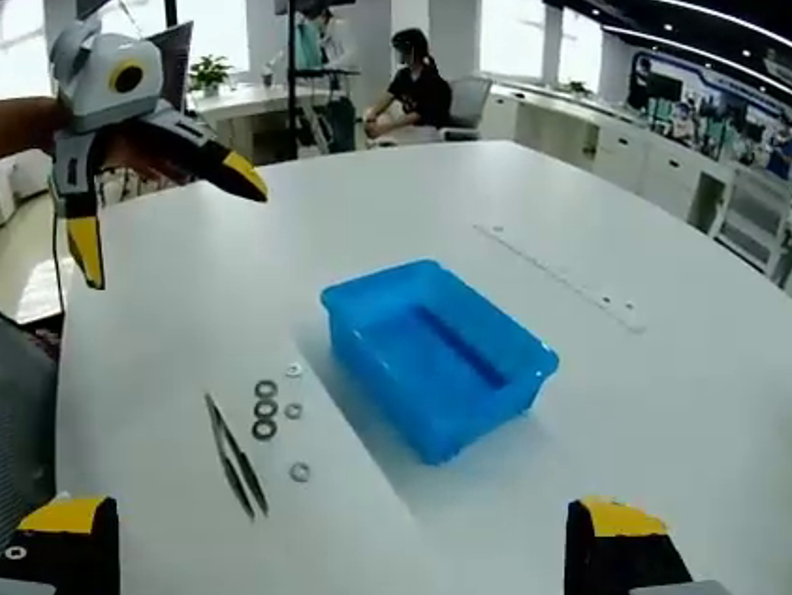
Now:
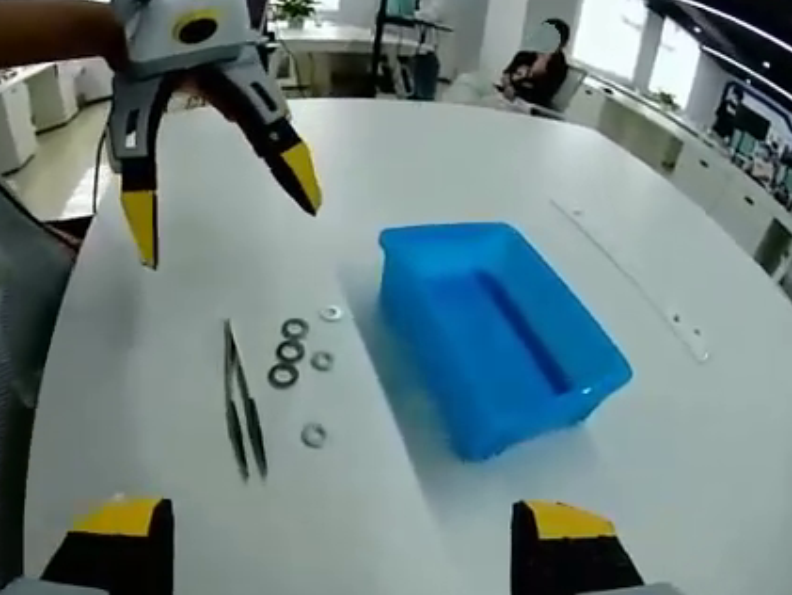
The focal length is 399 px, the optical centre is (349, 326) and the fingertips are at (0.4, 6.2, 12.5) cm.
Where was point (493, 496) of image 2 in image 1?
[458, 493]
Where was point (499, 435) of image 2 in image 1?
[448, 438]
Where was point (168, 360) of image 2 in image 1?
[163, 434]
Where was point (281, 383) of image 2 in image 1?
[263, 435]
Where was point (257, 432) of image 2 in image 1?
[253, 480]
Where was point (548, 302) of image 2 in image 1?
[475, 317]
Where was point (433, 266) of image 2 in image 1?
[371, 311]
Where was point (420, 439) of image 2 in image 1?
[389, 458]
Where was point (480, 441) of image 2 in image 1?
[435, 447]
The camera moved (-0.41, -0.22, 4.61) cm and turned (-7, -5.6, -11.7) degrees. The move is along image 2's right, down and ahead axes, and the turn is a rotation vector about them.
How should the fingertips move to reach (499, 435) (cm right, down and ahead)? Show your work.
Same point in image 1: (448, 438)
Lens distortion: too large to triangulate
Depth ≈ 18.2 cm
Right of the camera ≈ 7.4 cm
Down from the camera ≈ 5.4 cm
From the fingertips = (right, down, depth) − fingertips = (7.4, 5.4, 18.2) − (0.4, 6.2, 12.5) = (7.0, -0.8, 5.7) cm
Would closing now pinch that exact spot? no
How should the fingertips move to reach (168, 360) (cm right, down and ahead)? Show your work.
Same point in image 1: (163, 434)
Lens distortion: too large to triangulate
Depth ≈ 24.8 cm
Right of the camera ≈ -12.2 cm
Down from the camera ≈ 2.3 cm
From the fingertips = (right, down, depth) − fingertips = (-12.2, 2.3, 24.8) − (0.4, 6.2, 12.5) = (-12.6, -3.9, 12.3) cm
Would closing now pinch that exact spot? no
